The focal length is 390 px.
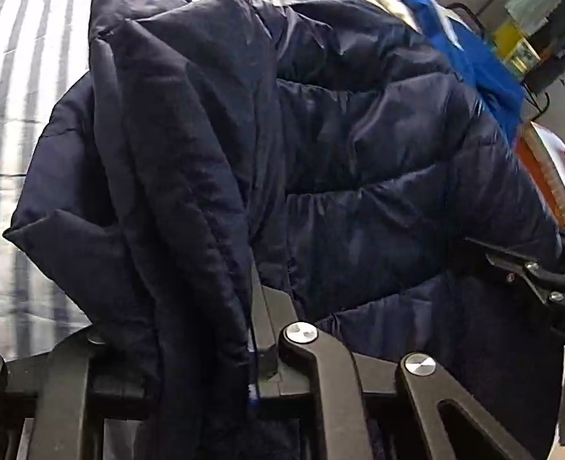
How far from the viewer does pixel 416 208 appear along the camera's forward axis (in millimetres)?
207

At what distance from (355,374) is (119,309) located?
5.3cm

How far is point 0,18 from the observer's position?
22.4cm

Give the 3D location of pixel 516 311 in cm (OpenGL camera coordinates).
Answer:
(12.6, -4.8, -18.2)

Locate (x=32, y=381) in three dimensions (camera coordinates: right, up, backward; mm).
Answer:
(-49, -35, -67)

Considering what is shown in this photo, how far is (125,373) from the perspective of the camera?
0.08 metres

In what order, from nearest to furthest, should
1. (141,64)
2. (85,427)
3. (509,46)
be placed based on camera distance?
(85,427), (141,64), (509,46)

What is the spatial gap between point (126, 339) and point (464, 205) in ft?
0.63

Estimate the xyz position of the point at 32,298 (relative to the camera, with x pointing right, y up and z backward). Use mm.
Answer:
(-128, -42, -177)

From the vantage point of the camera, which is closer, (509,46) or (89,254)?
(89,254)

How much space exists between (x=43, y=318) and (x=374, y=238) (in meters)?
0.18

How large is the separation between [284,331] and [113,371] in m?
0.04

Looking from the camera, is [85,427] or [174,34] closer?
[85,427]

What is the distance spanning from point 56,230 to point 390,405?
84 millimetres

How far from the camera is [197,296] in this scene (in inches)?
3.41

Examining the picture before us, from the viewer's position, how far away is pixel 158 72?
8.2 centimetres

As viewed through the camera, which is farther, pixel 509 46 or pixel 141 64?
pixel 509 46

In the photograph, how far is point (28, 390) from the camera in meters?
0.06

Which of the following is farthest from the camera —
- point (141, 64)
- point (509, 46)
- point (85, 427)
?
point (509, 46)

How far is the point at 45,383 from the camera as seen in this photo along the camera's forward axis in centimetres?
6.4

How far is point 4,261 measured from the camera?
6.89 inches

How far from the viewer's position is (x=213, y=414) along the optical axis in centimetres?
9.4

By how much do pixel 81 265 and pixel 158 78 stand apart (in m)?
0.05
